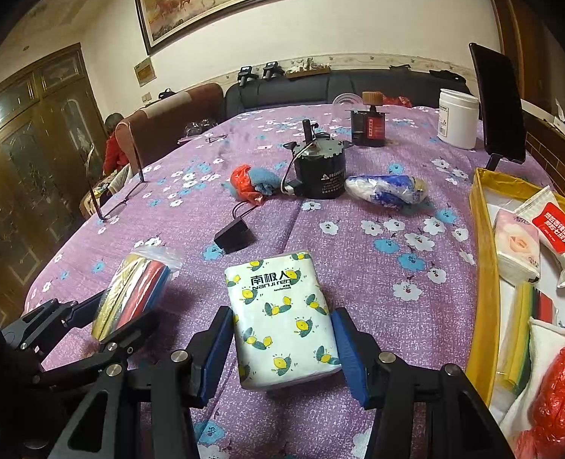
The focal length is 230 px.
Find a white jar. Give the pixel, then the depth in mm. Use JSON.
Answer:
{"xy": [458, 117], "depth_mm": 295}

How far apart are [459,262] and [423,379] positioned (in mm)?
136

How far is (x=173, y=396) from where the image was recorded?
0.050 meters

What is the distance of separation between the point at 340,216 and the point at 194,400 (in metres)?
0.201

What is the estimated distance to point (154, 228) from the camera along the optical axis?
0.902ft

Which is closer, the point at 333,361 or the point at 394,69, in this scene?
the point at 333,361

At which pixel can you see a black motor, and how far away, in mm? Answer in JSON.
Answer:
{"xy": [322, 171], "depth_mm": 234}

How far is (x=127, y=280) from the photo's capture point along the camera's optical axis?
15.1 cm

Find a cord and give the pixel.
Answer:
[233,237]

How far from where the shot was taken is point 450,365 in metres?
0.059

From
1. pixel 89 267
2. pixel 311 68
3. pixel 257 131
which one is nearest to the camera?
pixel 89 267

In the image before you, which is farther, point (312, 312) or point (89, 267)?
point (89, 267)

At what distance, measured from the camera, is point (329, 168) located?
0.232 m

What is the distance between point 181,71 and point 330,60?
1.394 meters

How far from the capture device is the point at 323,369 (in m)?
0.093

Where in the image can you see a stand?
(493, 161)

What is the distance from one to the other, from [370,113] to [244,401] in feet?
1.262

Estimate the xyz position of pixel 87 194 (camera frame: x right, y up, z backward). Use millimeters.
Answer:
(-2239, 469, -1956)

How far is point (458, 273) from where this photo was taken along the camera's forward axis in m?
0.144

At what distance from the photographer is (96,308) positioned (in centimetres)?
13.5

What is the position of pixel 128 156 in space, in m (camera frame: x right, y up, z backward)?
(-1.006, 0.508, -1.237)
